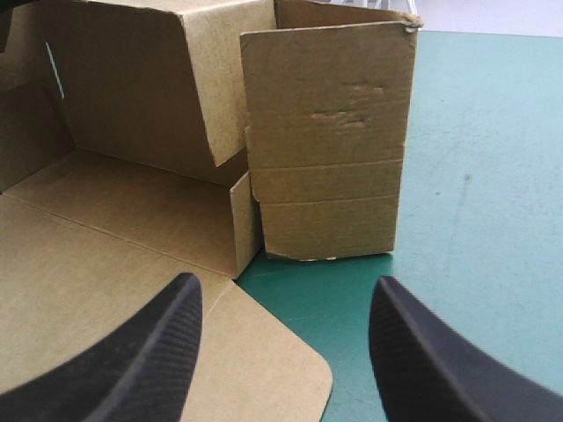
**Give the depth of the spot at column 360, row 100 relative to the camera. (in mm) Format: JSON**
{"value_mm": 268}

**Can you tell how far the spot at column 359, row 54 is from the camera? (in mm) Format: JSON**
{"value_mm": 252}

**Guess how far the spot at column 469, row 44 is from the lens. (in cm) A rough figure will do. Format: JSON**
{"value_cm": 63}

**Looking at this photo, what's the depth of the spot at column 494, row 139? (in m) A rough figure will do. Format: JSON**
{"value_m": 0.45}

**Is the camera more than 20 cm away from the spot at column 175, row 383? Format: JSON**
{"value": false}

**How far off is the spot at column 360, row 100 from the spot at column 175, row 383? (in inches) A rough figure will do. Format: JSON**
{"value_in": 8}

